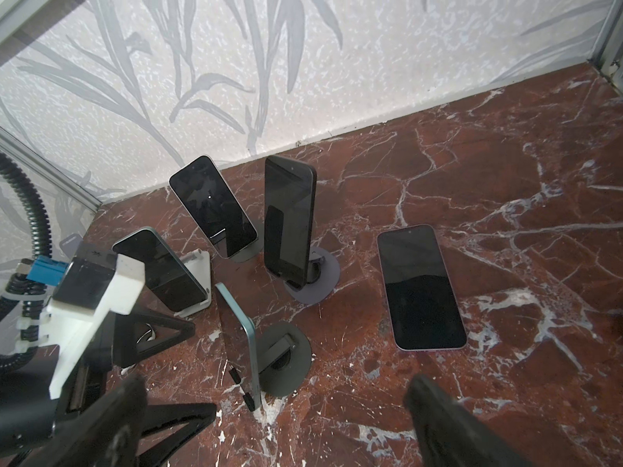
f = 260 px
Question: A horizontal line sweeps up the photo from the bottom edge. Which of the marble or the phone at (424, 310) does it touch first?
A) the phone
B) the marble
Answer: A) the phone

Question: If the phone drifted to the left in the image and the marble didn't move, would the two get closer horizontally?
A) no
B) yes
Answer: A) no

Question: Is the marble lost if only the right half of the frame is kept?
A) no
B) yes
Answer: A) no

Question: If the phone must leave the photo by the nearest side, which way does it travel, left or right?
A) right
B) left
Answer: A) right

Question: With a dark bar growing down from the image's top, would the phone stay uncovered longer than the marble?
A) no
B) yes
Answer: B) yes

